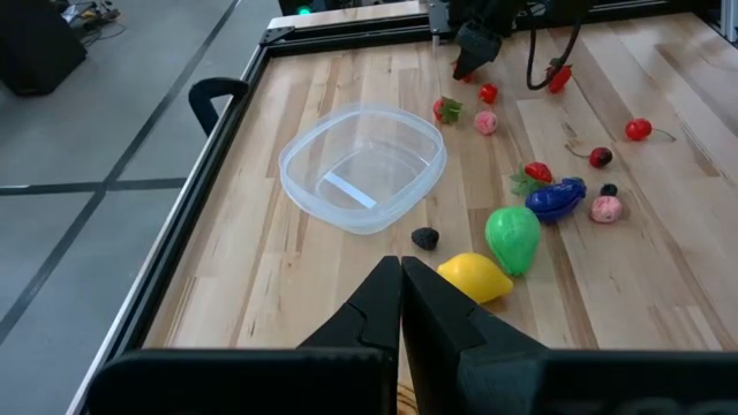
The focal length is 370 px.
[INFO] the green fruit at (513, 225) offset left or right (cm): 11 right
[INFO] the black berry at (427, 236) sideways correction (cm): 5 right
